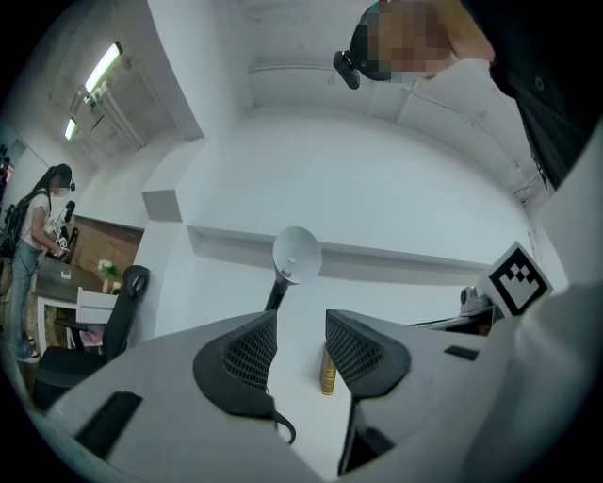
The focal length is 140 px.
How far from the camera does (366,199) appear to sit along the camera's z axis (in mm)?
787

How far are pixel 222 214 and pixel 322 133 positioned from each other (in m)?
1.02

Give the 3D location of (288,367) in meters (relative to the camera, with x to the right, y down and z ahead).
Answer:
(-0.074, 0.660, 0.595)

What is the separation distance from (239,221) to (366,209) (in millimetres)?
703

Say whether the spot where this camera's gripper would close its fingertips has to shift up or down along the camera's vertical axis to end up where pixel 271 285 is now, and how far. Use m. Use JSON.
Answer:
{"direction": "down", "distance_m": 0.194}

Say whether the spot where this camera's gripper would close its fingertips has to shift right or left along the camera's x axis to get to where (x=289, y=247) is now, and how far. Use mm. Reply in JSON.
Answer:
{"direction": "left", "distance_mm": 44}

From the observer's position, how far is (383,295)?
73.7 centimetres

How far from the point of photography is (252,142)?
98.3cm

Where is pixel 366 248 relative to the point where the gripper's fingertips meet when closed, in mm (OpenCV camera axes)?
(317, -13, 588)

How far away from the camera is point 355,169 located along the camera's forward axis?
0.88 m

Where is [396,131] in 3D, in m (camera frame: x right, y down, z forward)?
(0.998, -1.171, 1.141)

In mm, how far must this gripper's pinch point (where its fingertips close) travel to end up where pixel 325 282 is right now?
691

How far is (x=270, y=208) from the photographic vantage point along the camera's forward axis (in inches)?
29.64

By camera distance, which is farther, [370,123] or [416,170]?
[370,123]

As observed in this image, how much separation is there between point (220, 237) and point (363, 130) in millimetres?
1513

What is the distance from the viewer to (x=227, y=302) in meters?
0.72

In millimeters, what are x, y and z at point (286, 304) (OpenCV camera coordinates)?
(-86, 340, 721)

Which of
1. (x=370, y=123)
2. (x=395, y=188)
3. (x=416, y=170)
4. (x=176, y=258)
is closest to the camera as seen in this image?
(x=176, y=258)

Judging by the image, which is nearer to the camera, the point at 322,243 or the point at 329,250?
the point at 322,243

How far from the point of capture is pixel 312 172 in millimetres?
856

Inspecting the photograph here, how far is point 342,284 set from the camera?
0.76 m

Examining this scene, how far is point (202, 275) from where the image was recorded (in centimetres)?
76.6

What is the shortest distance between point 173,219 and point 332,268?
1010 millimetres

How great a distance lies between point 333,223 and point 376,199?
336mm

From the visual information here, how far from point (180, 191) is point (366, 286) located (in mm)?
1200

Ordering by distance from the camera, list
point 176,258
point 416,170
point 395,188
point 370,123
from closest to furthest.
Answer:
point 176,258 < point 395,188 < point 416,170 < point 370,123

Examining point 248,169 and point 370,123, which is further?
point 370,123
